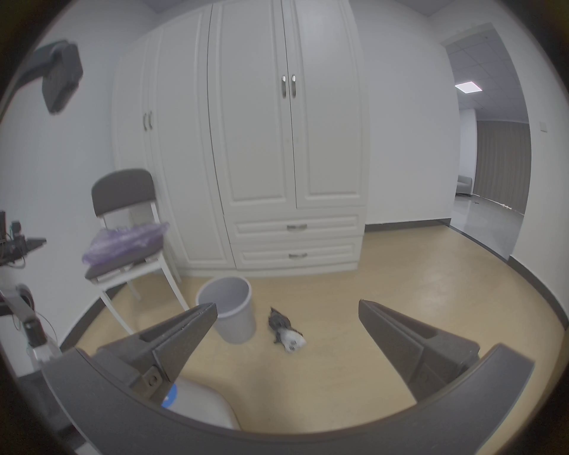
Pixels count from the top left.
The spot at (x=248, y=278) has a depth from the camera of 98.2 centimetres.
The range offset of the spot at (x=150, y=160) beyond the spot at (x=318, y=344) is 12.6 centimetres.
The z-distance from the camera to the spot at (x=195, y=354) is 49.3 centimetres.
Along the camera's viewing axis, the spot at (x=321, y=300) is 77.2 centimetres out.
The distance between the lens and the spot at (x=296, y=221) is 82.4 centimetres.
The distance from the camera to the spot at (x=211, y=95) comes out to 55.9 centimetres.
